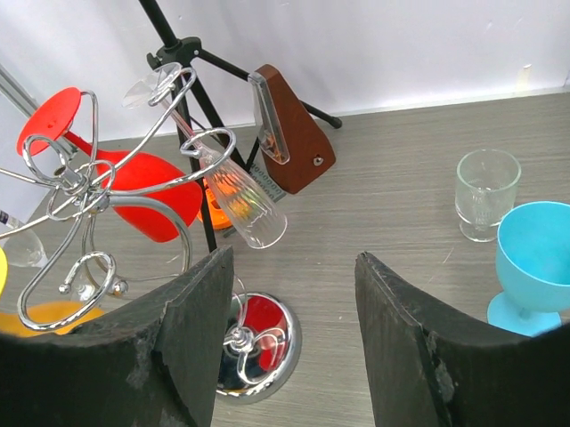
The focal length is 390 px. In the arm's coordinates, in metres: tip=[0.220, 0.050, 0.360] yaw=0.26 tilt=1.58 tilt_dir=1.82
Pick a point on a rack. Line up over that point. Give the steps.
Rack: at (87, 178)
Spot straight below the gripper: below the picture
Error right in the picture ≈ -0.163 m
Error up in the picture ≈ 0.115 m
Picture right, in the arm's axes = (cos(yaw), sin(yaw)) = (cos(0.26), sin(0.26)) = (0.966, 0.257)
Picture up, in the arm's axes = (-sin(yaw), cos(yaw)) = (-0.257, 0.966)
Move = error right * picture right + error up * picture up = -0.163 * (0.966, 0.257) + 0.115 * (-0.257, 0.966) = (-0.187, 0.069) m
New position = tip + move = (0.220, 0.050) + (-0.187, 0.069) = (0.033, 0.119) m
Distance to move = sqrt((-0.187)^2 + 0.069^2) = 0.199 m
Lined up to begin with (within 0.02 m)? 0.199 >= 0.02, so no
